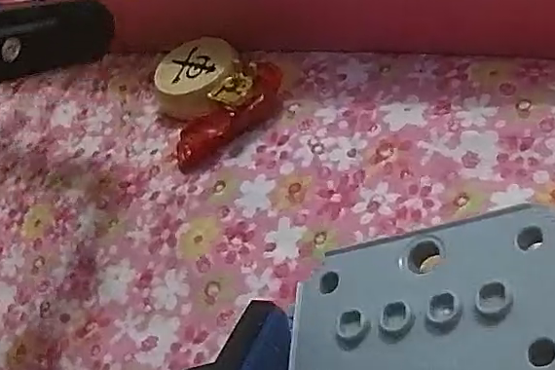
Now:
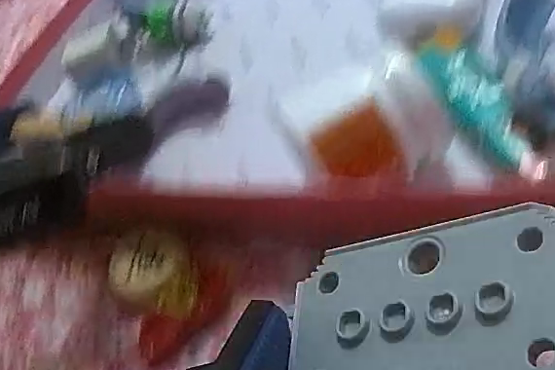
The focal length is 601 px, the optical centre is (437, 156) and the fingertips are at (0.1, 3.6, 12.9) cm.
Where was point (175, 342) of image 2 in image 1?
[218, 140]
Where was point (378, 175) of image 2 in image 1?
out of view
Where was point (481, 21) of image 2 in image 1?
out of view
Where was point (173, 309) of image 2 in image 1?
[225, 99]
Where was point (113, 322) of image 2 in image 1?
[150, 133]
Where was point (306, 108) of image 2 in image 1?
out of view
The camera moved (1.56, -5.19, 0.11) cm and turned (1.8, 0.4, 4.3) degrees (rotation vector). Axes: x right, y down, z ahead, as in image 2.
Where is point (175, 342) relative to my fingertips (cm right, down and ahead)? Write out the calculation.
Match in image 1: (218, 140)
Lens distortion: too large to triangulate
Depth ≈ 16.6 cm
Right of the camera ≈ -8.1 cm
Down from the camera ≈ 5.7 cm
From the fingertips = (right, down, depth) - fingertips = (-8.1, 5.7, 16.6) - (0.1, 3.6, 12.9) = (-8.2, 2.1, 3.7) cm
Would the fingertips close on that exact spot? no
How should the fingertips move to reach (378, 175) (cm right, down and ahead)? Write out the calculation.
Match in image 1: out of view, so can't triangulate
Depth ≈ 17.1 cm
Right of the camera = (x - centre x) · depth / focal length = (378 - 437) · 17.1 / 601 = -1.7 cm
Down from the camera = (y - centre y) · depth / focal length = (175 - 156) · 17.1 / 601 = 0.5 cm
From the fingertips = (right, down, depth) - fingertips = (-1.7, 0.5, 17.1) - (0.1, 3.6, 12.9) = (-1.8, -3.1, 4.2) cm
Would the fingertips close on that exact spot? no
